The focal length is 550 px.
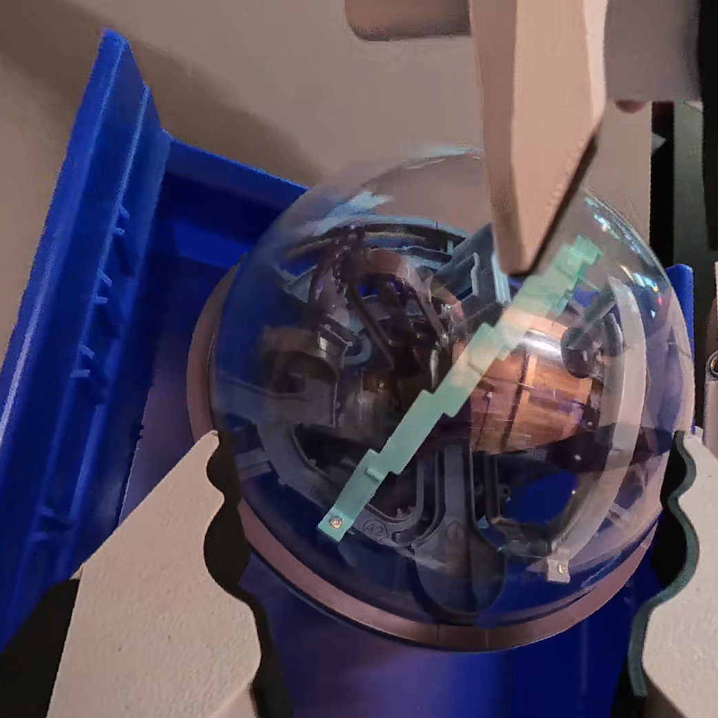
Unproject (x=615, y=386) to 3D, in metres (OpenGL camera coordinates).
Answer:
(0.064, -0.007, -0.130)

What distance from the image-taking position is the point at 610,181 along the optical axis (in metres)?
0.38

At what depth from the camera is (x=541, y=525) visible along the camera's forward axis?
0.13 m

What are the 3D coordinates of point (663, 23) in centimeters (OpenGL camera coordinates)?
(8.1, 8.6, -15.5)

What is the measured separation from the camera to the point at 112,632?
7.6 centimetres

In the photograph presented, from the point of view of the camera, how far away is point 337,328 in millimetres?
143

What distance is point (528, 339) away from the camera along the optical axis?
0.416 ft

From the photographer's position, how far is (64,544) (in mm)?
173

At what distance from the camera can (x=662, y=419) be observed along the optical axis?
0.13 m

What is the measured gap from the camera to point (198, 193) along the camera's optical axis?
245 mm

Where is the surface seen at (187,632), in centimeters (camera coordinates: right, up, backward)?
(-2.3, -3.8, -7.4)

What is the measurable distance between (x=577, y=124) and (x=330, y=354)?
74 millimetres

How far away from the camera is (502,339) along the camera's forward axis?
0.12 meters
